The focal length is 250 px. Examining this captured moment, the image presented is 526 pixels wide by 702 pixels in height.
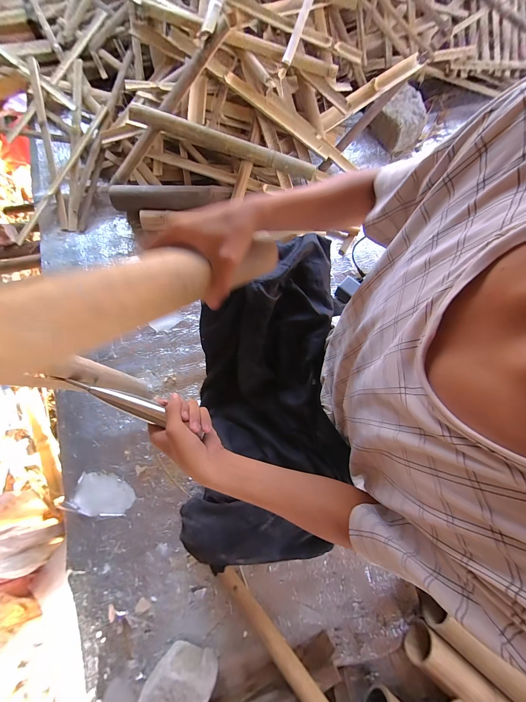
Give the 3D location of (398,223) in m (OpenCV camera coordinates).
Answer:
(0.187, -0.175, 0.348)

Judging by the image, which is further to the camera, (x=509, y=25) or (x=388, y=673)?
(x=509, y=25)

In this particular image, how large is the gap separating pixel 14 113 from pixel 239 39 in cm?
132.0

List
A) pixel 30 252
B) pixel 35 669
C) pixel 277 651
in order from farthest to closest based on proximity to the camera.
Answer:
pixel 35 669
pixel 30 252
pixel 277 651

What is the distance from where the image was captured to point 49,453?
1.141 metres

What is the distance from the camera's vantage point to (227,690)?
58.5cm

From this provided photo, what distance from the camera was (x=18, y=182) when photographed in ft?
4.507

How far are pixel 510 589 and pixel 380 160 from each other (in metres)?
1.097

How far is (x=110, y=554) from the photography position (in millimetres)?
647

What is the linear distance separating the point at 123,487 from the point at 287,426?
1.604 feet

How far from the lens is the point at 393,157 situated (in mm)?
871

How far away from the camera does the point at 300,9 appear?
0.690 m

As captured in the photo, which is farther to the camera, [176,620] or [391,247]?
[176,620]

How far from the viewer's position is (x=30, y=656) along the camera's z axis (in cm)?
101.3

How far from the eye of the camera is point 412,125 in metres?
0.808

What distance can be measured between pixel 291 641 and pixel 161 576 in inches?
13.64

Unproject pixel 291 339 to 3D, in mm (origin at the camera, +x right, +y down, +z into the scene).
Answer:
(65, -25, 564)

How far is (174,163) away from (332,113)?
500mm

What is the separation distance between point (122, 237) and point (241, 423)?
0.709 metres

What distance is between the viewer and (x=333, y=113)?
0.756 meters

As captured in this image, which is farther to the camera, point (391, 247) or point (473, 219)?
point (391, 247)

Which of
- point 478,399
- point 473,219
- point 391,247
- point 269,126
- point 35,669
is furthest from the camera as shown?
point 35,669

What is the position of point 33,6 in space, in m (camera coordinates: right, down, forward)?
(-0.717, -1.075, 0.789)
